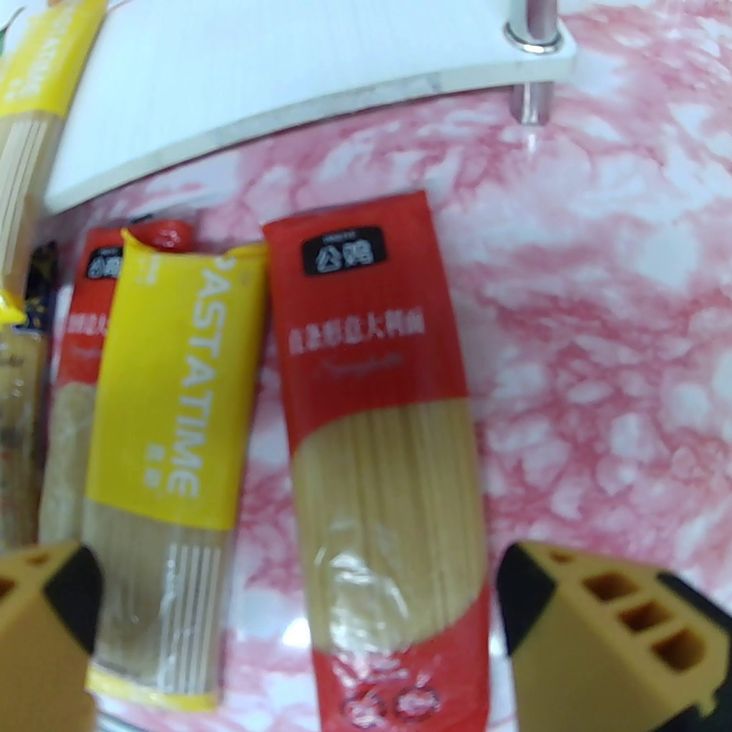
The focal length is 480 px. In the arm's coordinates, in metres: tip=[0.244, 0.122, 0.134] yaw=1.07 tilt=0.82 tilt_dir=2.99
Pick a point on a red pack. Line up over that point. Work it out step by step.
Red pack: pixel (386, 478)
Where the gripper would land: (394, 531)
Offset right in the image ≈ -0.004 m
Offset up in the image ≈ 0.023 m
Image right, in the arm's axes = (cos(yaw), sin(yaw)) = (cos(1.07), sin(1.07)) = (0.480, 0.877)
Image up, in the arm's axes = (-sin(yaw), cos(yaw)) = (-0.877, 0.480)
Move = offset right * image right + offset up * image up = -0.004 * (0.480, 0.877) + 0.023 * (-0.877, 0.480) = (-0.022, 0.008) m
New position = tip + move = (0.244, 0.122) + (-0.022, 0.008) = (0.222, 0.130) m
Length of the move = sqrt((-0.022)^2 + 0.008^2) = 0.023 m
Lined up to begin with (within 0.02 m)? 0.023 >= 0.02, so no
